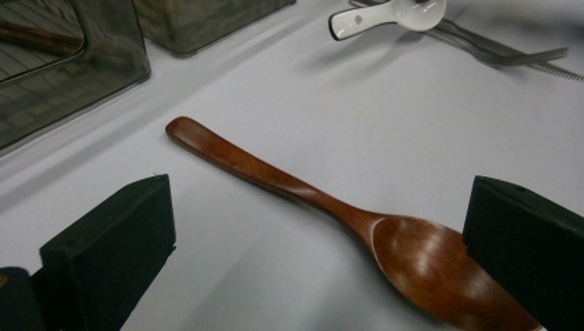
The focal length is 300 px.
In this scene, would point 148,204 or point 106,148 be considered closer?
point 148,204

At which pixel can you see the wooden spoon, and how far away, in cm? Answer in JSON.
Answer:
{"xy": [289, 186], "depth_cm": 14.1}

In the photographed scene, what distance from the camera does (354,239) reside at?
0.136 m

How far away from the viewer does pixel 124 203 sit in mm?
67

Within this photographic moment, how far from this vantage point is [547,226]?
2.42 inches

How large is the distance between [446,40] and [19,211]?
329mm

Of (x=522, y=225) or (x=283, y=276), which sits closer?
(x=522, y=225)

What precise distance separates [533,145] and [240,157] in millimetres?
190

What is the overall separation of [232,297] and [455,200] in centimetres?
12.2

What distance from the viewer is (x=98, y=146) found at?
0.153 m

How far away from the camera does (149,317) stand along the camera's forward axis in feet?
0.350

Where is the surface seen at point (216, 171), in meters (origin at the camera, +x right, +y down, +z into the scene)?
(-0.038, 0.004, 0.152)

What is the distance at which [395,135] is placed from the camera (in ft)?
0.604

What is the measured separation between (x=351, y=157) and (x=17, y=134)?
0.556ft

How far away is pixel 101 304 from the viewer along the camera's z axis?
0.056 meters

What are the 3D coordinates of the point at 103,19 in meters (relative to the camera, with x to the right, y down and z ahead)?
(-0.095, -0.074, 0.150)

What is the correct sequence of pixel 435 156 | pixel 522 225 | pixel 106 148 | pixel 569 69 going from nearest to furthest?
pixel 522 225 → pixel 106 148 → pixel 435 156 → pixel 569 69

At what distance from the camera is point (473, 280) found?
4.65 inches
